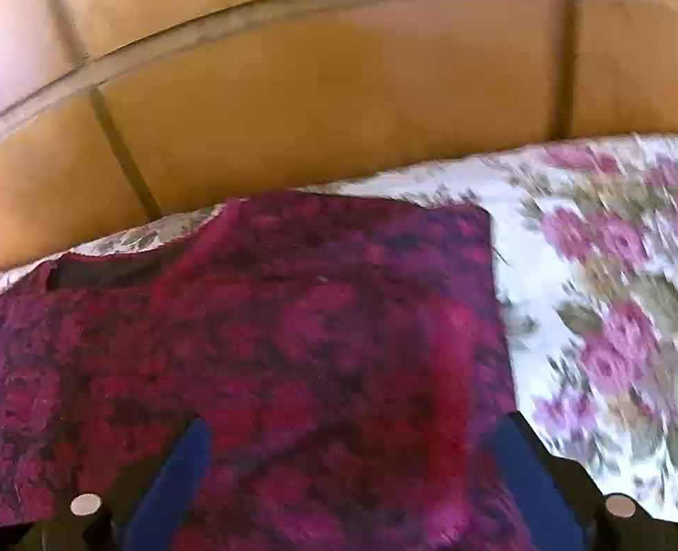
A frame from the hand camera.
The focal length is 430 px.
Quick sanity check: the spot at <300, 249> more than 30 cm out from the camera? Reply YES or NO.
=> NO
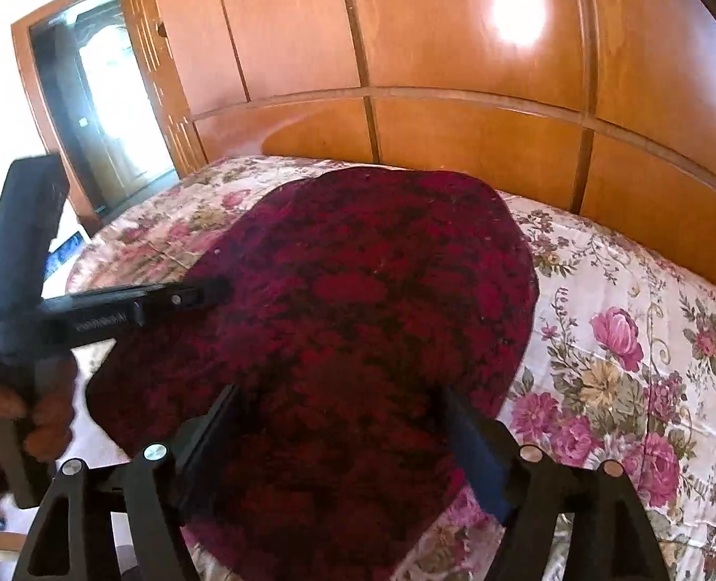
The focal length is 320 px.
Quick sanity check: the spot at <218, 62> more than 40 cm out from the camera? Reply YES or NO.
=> YES
